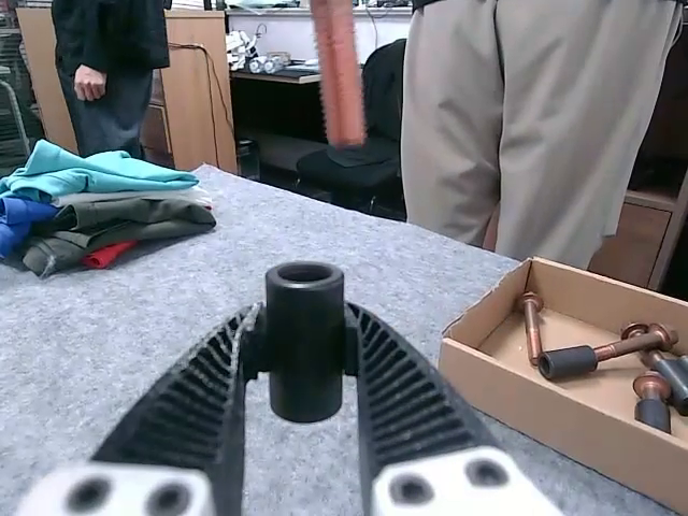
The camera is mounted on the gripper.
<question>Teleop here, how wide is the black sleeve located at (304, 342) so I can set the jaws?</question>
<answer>0.8 in</answer>
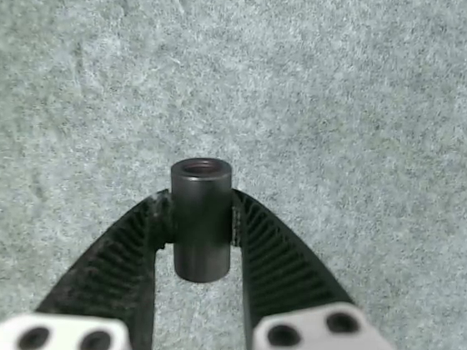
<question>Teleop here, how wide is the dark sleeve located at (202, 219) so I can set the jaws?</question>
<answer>0.8 in</answer>
